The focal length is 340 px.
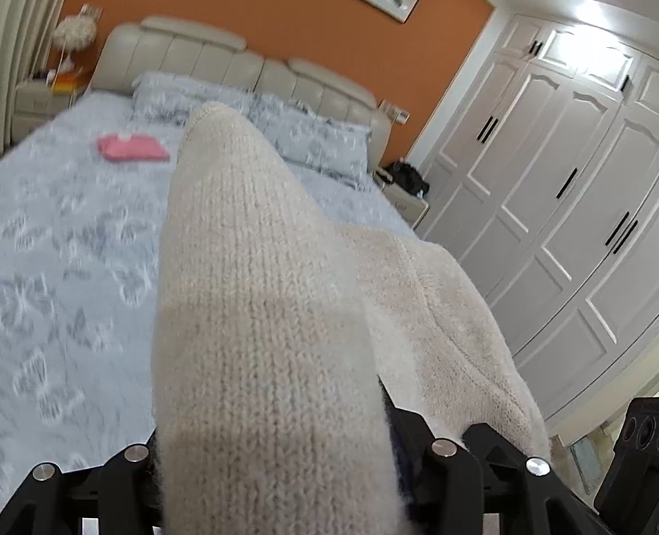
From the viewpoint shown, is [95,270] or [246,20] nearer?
[95,270]

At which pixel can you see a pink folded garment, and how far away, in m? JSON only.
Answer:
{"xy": [133, 148], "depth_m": 0.910}

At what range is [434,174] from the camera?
2.501 metres

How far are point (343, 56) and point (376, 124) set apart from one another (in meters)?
0.516

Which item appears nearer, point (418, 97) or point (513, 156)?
point (513, 156)

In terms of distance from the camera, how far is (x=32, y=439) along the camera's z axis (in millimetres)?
262

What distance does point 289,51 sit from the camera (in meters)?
1.755

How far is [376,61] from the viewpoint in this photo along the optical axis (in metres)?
1.961

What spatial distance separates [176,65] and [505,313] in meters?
2.253

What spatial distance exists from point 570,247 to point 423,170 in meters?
1.432

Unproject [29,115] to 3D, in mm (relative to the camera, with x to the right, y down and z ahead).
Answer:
(-1627, -938, 1170)

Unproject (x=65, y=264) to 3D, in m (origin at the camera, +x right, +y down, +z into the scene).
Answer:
(-0.503, -0.019, 0.500)

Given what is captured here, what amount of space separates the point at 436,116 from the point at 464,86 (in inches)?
14.58

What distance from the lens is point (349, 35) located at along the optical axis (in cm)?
179.2

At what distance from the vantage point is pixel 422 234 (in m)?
2.507

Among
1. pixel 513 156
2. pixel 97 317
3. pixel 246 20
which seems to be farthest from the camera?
pixel 513 156

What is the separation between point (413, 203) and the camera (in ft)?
7.721

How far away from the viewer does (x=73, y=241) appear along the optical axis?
552mm

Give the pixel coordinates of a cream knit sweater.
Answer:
(257, 337)
